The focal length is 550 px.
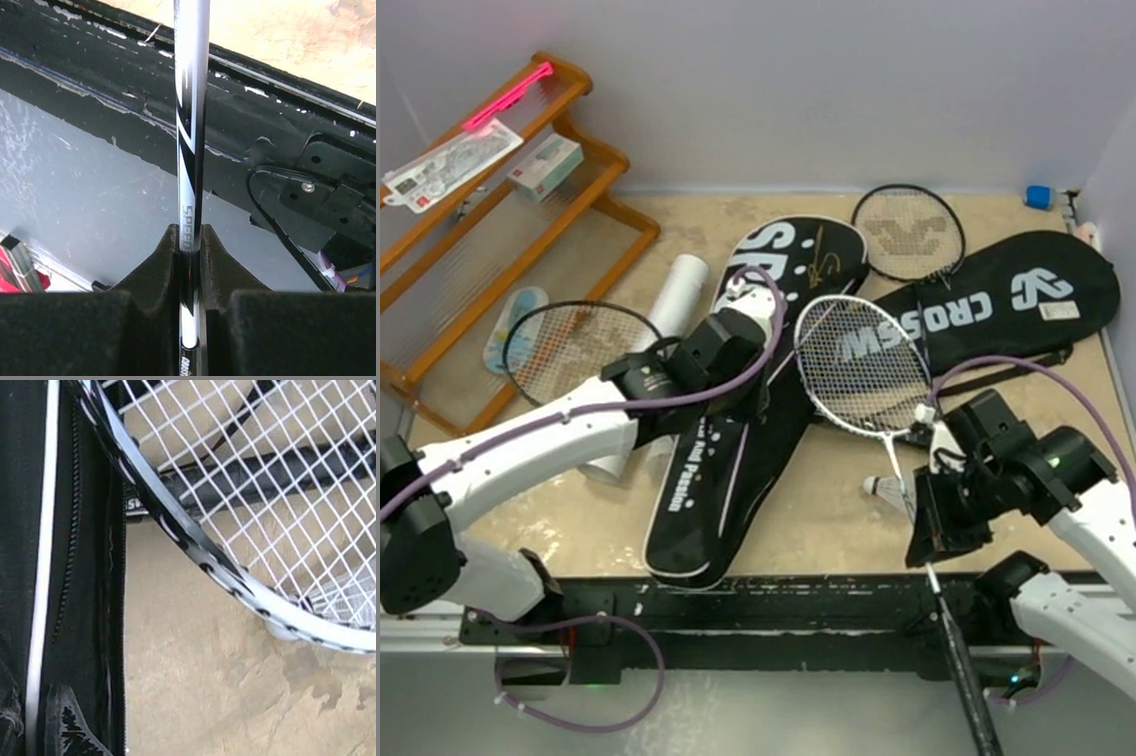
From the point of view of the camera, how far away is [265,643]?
34.5cm

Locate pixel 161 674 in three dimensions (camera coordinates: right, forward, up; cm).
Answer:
(-1.6, 31.6, -6.1)

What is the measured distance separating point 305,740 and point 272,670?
5.2 cm

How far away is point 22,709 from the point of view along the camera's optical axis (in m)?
0.118

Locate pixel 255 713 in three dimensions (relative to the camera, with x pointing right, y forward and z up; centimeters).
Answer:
(4.0, 34.2, -8.9)

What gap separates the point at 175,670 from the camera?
320 mm

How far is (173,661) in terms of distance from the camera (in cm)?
31.9

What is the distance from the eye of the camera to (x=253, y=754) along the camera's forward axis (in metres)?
0.342

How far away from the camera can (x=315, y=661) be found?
360 millimetres

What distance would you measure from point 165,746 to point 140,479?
20.3cm

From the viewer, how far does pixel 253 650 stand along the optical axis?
1.121 ft

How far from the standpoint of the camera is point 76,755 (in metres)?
0.095

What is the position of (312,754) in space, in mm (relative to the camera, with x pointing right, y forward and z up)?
(77, 360, -118)

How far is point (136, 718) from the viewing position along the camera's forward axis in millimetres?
309
